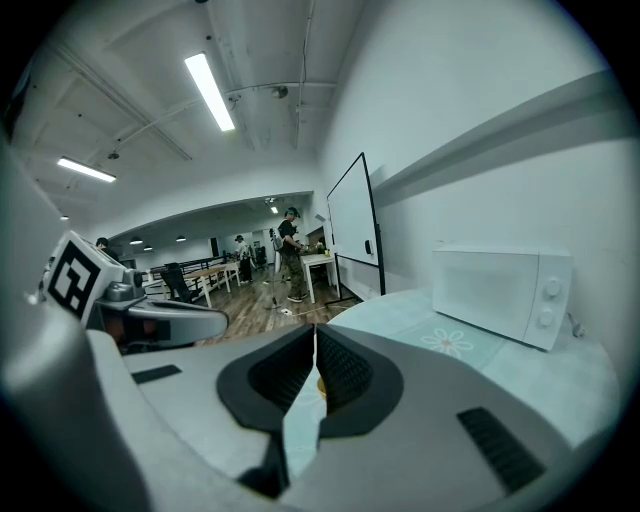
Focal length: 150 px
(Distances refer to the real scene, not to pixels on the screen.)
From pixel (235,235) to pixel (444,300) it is 5.4m.
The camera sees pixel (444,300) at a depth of 0.4m.
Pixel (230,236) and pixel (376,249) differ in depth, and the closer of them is pixel (376,249).
